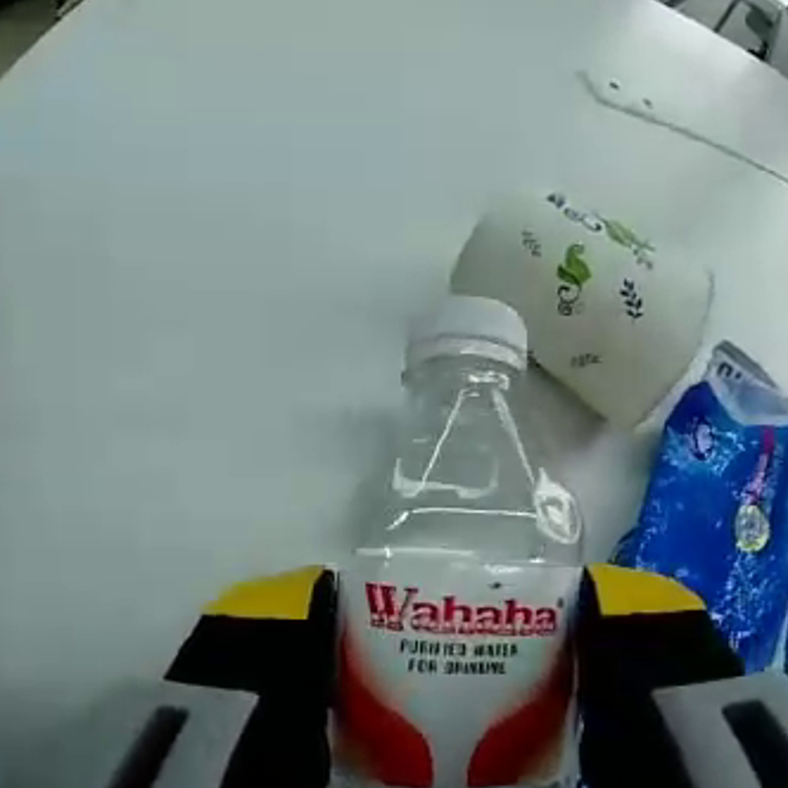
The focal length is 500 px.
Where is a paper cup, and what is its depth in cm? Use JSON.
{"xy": [580, 302], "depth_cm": 15.5}
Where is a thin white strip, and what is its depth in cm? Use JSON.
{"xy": [691, 129], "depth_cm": 39.2}
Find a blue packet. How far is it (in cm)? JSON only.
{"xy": [739, 509], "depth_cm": 16.0}
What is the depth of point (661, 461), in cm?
16.6
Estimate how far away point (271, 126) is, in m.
0.23
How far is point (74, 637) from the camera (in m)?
0.10
